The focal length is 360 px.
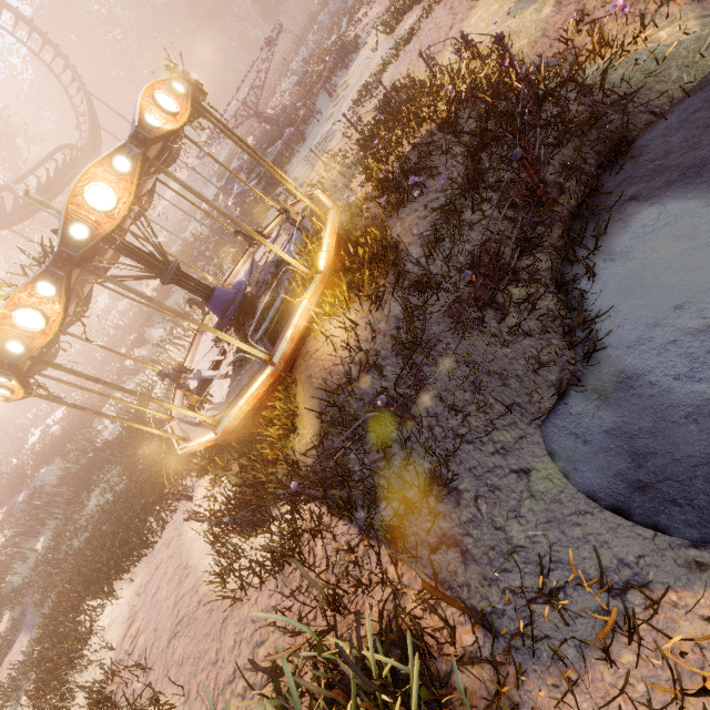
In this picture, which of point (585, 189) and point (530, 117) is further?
point (530, 117)

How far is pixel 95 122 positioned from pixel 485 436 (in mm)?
37094

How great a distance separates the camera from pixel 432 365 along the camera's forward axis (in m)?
5.26

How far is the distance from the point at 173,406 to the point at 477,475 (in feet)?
18.8

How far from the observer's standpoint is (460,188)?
20.1 ft

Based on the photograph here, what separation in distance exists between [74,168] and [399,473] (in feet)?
84.6

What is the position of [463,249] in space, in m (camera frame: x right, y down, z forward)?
(1.67, -1.63, 5.46)

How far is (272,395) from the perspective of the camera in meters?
7.70

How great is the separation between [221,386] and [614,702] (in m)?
8.36

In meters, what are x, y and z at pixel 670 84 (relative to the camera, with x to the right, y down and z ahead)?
(4.59, -3.93, 5.16)

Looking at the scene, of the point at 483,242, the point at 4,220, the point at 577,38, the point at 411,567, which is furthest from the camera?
the point at 4,220

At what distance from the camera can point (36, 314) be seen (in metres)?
5.08

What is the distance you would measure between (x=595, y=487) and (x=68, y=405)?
9295 mm

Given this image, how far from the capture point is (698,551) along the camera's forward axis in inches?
121

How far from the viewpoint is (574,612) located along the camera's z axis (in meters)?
3.04

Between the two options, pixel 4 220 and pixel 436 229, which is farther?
pixel 4 220

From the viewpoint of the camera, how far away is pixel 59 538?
46.9 ft

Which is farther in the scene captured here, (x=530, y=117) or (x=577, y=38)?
(x=577, y=38)

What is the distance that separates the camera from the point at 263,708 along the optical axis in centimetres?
384

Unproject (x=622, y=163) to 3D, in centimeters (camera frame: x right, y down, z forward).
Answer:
(401, -287, 532)

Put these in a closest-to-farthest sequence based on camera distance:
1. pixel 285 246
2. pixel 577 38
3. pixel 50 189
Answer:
pixel 577 38, pixel 285 246, pixel 50 189

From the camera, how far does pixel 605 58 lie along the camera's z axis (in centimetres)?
592

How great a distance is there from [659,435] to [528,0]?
10.7 m
